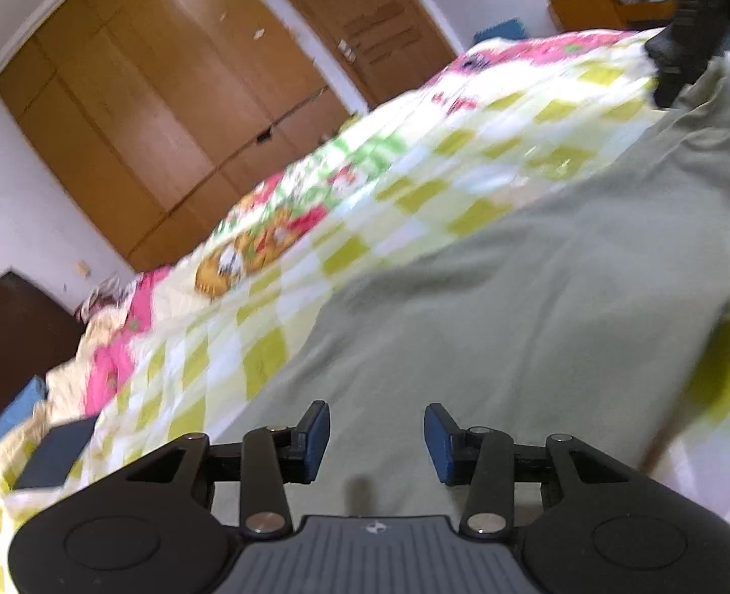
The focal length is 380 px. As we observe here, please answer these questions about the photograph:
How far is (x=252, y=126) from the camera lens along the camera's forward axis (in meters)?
1.959

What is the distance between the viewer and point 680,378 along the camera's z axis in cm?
10.9

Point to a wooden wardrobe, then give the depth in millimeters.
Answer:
(170, 98), 1750 millimeters

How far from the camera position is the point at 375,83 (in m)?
2.528

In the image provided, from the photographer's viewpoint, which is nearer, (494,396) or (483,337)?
(494,396)

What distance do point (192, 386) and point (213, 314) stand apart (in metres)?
0.133

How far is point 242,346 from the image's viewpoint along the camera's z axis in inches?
13.94

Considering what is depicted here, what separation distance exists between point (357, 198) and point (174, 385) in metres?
0.360

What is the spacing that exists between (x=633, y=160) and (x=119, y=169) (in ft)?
7.870

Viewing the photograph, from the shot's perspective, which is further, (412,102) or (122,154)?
(122,154)

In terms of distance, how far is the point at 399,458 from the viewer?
167 mm

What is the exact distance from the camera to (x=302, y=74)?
6.307 feet

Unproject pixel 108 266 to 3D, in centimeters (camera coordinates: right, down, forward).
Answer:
(-150.3, -20.4, 184.5)

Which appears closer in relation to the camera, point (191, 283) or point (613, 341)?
point (613, 341)

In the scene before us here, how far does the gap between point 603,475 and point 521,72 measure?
0.762m

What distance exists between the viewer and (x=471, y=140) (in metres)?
0.461

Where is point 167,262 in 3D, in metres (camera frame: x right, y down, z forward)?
(-1.230, -0.228, 2.118)

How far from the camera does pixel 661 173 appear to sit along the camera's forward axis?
7.94 inches

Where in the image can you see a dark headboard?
[13,336]
